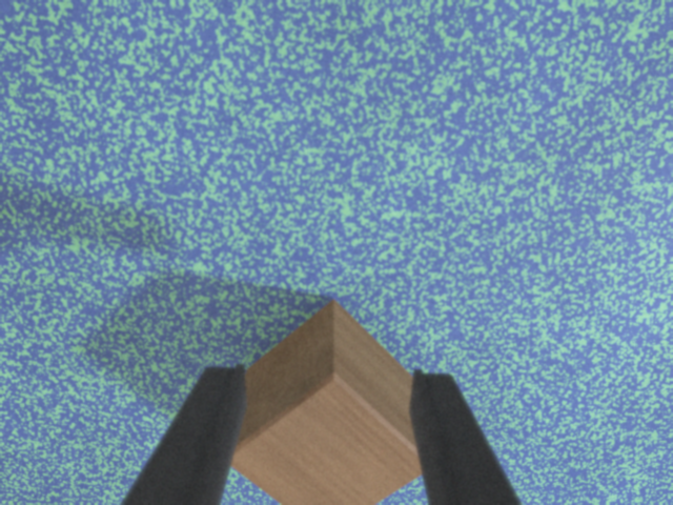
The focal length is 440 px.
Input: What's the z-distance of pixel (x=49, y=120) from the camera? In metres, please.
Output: 0.113 m.
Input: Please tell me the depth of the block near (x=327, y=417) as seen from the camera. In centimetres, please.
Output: 10.2 cm.
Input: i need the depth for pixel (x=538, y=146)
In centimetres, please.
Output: 11.6 cm.
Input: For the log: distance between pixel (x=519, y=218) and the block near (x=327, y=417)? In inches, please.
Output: 2.9 in.
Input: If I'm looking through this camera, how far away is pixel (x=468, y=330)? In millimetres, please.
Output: 137 mm.
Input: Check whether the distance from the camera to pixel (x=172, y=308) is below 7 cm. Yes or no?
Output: No.
